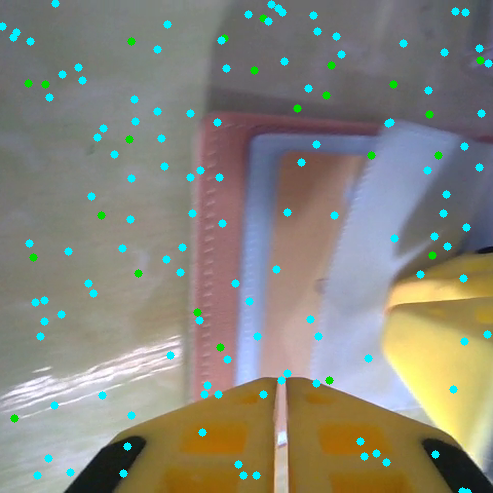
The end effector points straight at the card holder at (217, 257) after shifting 2cm left and 2cm up.
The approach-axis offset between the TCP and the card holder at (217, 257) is 2cm.
